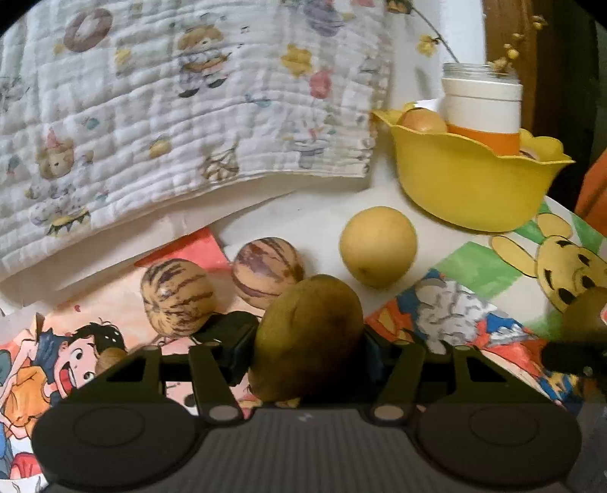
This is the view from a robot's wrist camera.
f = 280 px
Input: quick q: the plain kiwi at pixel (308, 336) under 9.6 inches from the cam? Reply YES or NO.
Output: YES.
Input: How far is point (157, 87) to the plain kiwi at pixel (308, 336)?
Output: 7.2 inches.
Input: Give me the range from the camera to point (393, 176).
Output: 13.4 inches.
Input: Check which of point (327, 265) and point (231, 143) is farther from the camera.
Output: Point (327, 265).
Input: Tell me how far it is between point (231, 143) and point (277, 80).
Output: 2.4 inches.
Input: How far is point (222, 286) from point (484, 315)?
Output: 7.9 inches.
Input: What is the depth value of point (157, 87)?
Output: 5.6 inches.
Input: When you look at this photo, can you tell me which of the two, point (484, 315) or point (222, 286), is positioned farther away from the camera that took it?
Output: Point (222, 286).
